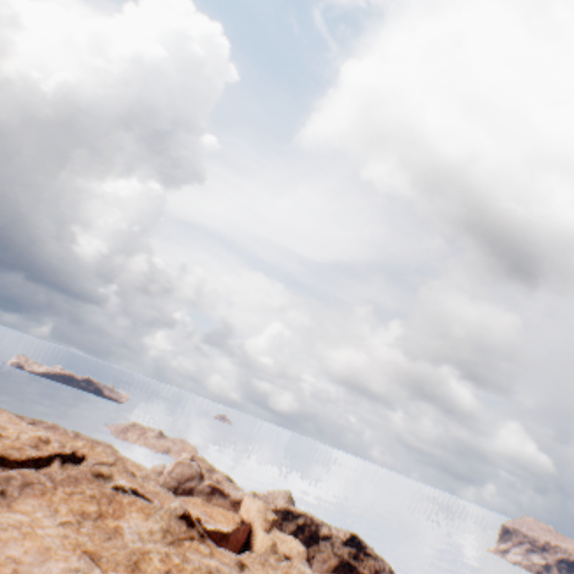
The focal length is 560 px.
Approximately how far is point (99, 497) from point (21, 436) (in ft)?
75.4

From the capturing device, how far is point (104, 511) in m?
62.4

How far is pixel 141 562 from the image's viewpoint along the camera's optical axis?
4765 cm

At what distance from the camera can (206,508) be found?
88.1 m

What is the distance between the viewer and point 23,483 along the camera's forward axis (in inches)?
2294

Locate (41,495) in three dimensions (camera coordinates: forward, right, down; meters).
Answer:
(58.13, -22.08, 18.09)

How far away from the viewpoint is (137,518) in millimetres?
64705

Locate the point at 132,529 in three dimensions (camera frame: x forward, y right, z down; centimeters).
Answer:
(6148, -1451, 2243)

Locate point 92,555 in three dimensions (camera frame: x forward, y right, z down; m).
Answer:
(50.45, -14.91, 20.19)

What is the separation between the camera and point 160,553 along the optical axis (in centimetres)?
4920

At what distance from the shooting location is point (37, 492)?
58.3 metres

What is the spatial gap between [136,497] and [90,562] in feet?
76.4

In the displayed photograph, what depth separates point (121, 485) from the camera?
6943 cm

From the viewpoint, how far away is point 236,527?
84.5m
